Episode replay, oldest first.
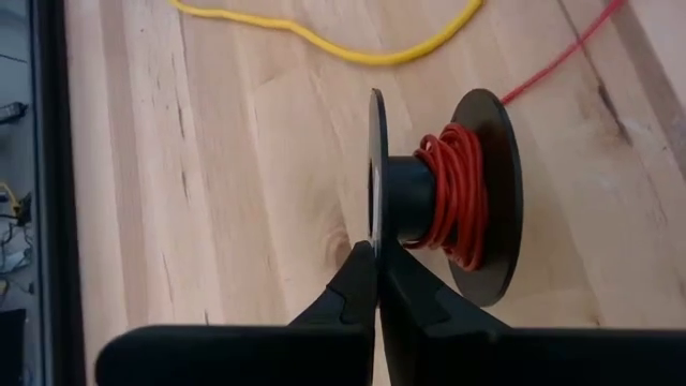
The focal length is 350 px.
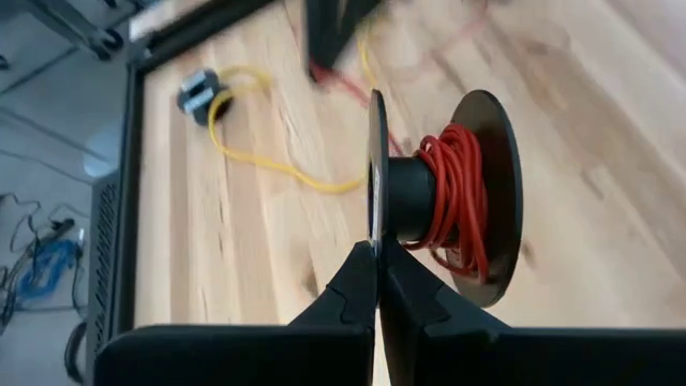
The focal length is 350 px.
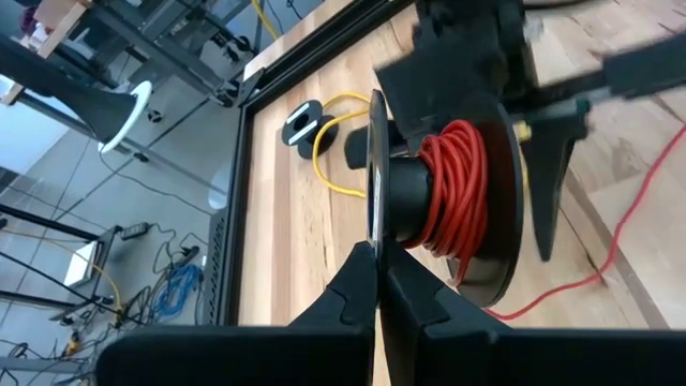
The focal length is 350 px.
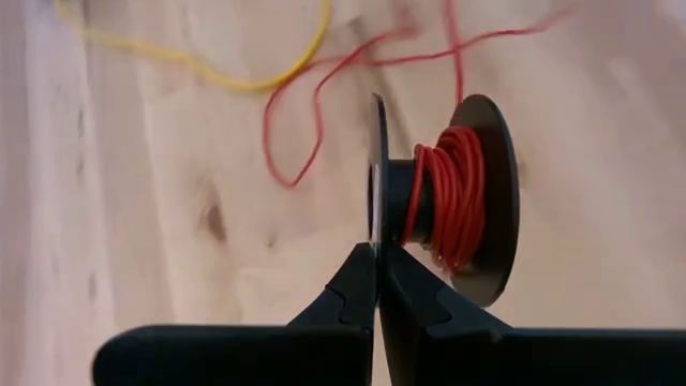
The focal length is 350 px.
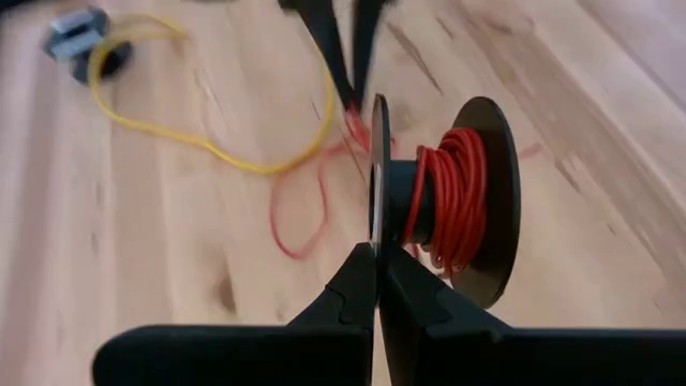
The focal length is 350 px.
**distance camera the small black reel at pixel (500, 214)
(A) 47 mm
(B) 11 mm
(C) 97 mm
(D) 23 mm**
C

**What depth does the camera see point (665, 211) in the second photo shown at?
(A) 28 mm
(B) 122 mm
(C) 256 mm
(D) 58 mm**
C

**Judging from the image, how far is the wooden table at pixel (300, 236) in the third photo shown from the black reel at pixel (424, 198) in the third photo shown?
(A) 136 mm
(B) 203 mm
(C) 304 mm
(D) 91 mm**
C

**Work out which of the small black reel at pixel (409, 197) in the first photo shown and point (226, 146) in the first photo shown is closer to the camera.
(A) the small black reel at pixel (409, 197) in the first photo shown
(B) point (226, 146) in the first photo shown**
A

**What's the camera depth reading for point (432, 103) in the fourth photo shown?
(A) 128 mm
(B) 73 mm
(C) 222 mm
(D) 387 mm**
C

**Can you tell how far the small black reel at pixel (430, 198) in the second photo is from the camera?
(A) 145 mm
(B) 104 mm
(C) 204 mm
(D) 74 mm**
B

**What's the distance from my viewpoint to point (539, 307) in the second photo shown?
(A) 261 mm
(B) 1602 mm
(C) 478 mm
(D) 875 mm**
A

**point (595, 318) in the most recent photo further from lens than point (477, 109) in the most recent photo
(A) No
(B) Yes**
B

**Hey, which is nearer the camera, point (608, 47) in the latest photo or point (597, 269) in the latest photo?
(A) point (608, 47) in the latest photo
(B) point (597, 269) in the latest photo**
B

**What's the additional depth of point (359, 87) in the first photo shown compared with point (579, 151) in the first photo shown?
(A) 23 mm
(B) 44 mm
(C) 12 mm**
B

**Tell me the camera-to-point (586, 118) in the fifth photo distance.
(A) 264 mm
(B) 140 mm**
A

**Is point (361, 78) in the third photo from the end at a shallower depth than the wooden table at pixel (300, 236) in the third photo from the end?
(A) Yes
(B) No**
B

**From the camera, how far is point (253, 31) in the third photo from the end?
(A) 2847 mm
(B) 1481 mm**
A

